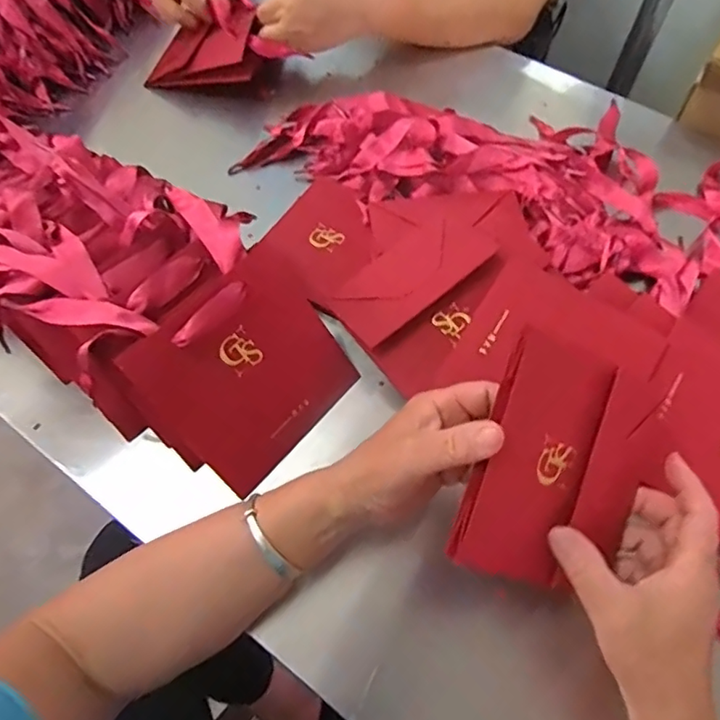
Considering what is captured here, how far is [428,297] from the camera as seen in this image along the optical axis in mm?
459

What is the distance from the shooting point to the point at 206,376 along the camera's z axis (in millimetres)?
411

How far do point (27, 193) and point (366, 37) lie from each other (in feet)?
1.479

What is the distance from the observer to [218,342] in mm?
407

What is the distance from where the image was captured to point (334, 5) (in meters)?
0.652

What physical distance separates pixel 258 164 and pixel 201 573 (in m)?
0.440

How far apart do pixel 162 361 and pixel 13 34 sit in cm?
50.1

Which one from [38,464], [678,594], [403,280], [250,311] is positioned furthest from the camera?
[38,464]

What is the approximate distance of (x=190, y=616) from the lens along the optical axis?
35.4cm

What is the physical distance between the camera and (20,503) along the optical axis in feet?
4.489

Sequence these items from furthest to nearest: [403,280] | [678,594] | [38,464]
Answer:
[38,464], [403,280], [678,594]

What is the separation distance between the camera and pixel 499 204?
528mm

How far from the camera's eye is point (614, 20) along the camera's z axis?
4.312 ft

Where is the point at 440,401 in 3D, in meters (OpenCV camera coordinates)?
(0.051, 0.026, 0.353)

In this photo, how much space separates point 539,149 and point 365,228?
0.193 m

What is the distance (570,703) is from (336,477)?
27.5 centimetres

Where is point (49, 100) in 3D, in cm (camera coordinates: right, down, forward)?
(-36.5, -30.5, 66.5)

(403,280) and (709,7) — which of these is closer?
(403,280)

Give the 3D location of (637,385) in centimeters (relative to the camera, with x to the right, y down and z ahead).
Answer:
(20.9, 1.9, 42.4)

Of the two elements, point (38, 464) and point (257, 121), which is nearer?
point (257, 121)

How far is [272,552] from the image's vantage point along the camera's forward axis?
357mm

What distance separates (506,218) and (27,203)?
399 mm
